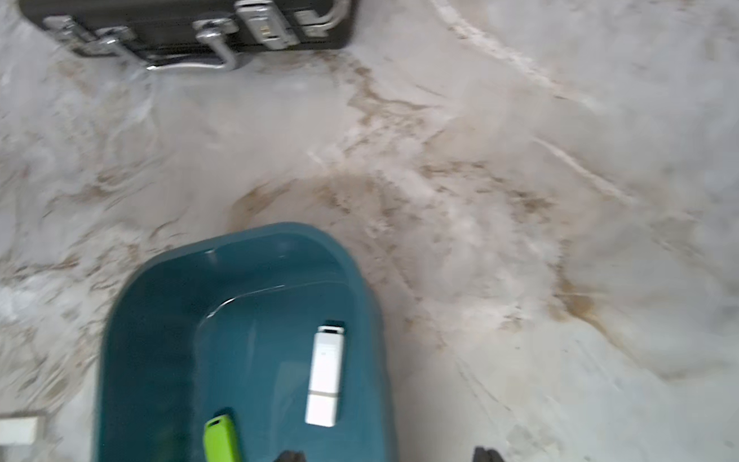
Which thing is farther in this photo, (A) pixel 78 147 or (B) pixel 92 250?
(A) pixel 78 147

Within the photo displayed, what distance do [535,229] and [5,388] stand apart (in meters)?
0.44

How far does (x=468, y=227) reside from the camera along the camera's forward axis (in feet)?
0.77

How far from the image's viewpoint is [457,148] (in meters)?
0.25

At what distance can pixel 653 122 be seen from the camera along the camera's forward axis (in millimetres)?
215

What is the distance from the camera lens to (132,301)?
0.753ft

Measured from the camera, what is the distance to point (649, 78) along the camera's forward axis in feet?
0.73

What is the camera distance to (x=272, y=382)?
0.815 feet

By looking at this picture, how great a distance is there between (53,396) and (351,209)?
282mm

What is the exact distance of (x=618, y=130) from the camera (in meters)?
0.22

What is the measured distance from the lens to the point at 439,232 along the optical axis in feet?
0.79

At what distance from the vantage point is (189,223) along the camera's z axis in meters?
0.31

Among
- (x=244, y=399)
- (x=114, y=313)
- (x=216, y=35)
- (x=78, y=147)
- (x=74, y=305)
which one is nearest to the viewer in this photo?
(x=114, y=313)

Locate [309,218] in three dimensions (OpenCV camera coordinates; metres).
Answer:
(-0.042, -0.008, 0.276)

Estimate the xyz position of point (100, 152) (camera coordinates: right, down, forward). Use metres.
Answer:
(-0.245, -0.066, 0.366)

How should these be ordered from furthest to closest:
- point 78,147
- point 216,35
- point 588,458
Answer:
point 78,147, point 216,35, point 588,458

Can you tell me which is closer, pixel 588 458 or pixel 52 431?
pixel 588 458

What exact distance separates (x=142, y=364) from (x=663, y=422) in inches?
11.49

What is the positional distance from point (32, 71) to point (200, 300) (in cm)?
35.3

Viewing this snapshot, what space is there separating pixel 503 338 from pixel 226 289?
0.19 meters

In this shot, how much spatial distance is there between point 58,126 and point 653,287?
512 mm

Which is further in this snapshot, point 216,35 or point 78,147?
point 78,147

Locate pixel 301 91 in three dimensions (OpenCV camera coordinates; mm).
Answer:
(-52, -101, 306)
